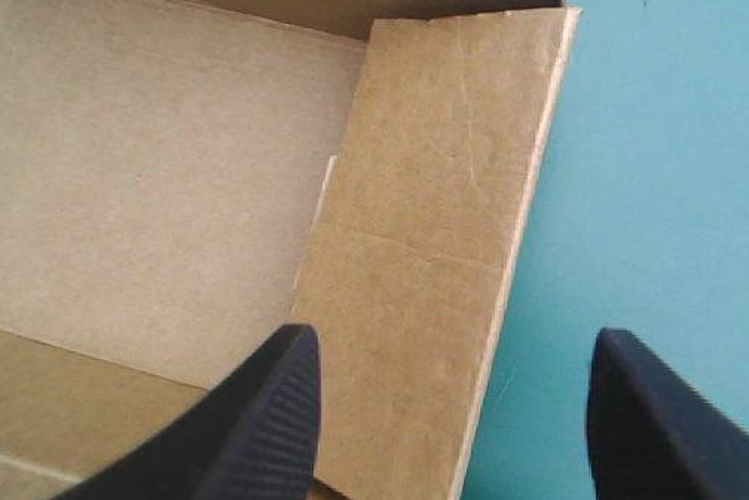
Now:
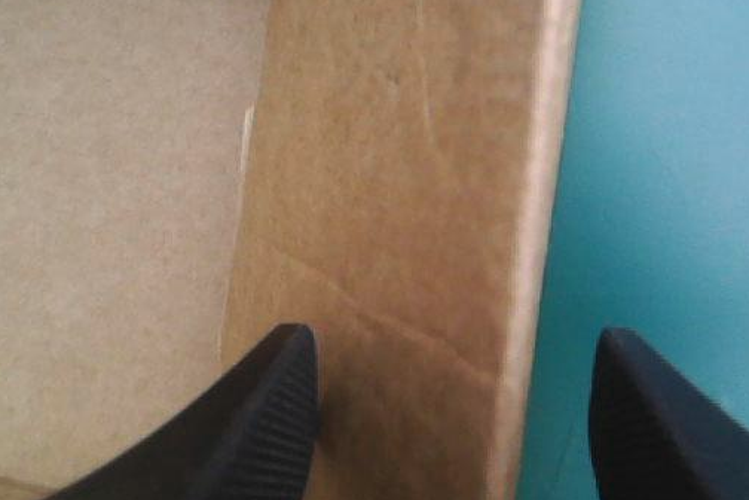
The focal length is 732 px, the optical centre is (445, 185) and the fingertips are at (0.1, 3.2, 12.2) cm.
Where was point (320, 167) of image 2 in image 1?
[394, 190]
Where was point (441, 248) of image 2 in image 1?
[476, 225]
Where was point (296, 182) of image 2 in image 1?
[374, 196]
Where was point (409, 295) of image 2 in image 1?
[456, 244]
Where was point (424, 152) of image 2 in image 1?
[469, 187]
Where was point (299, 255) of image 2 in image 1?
[374, 232]
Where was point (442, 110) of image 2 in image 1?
[481, 171]
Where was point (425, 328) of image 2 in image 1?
[466, 256]
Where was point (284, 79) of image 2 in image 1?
[366, 144]
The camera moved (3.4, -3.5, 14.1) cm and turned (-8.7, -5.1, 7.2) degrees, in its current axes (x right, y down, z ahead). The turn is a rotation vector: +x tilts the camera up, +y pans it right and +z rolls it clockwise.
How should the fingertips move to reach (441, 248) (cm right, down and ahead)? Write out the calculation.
Same point in image 1: (476, 225)
Lens distortion: small
With the camera's turn undone = (476, 225) rotated by (8.7, 5.1, -7.2) degrees = (540, 105)
Parallax in y = 105 − 248 = -143 px
Pixels from centre = 105 − 185 = -80 px
Depth = (focal length × move down − pixels from centre × move ahead) / parallax = (732 × (-3.5) − (-80) × 14.1) / (-143) = (-2562 − (-1128)) / (-143) = -1434 / (-143) = 10.0 cm
Right of the camera = (x − centre x) × depth / focal length = (441 − 445) × 10.0 / 732 = -0.1 cm
Down from the camera = (y − centre y) × depth / focal length = (248 − 185) × 10.0 / 732 = 0.9 cm
From the fingertips = (right, down, depth) − fingertips = (-0.1, 0.9, 10.0) − (0.1, 3.2, 12.2) = (-0.2, -2.3, -2.2) cm
Between the fingers? no
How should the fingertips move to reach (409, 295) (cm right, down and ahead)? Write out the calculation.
Same point in image 1: (456, 244)
Lens distortion: small
With the camera's turn undone = (456, 244) rotated by (8.7, 5.1, -7.2) degrees = (522, 127)
Parallax in y = 127 − 295 = -168 px
Pixels from centre = 127 − 185 = -58 px
Depth = (focal length × move down − pixels from centre × move ahead) / parallax = (732 × (-3.5) − (-58) × 14.1) / (-168) = (-2562 − (-817.8)) / (-168) = -1744.2 / (-168) = 10.4 cm
Right of the camera = (x − centre x) × depth / focal length = (409 − 445) × 10.4 / 732 = -0.5 cm
Down from the camera = (y − centre y) × depth / focal length = (295 − 185) × 10.4 / 732 = 1.6 cm
From the fingertips = (right, down, depth) − fingertips = (-0.5, 1.6, 10.4) − (0.1, 3.2, 12.2) = (-0.6, -1.6, -1.8) cm
Between the fingers? no
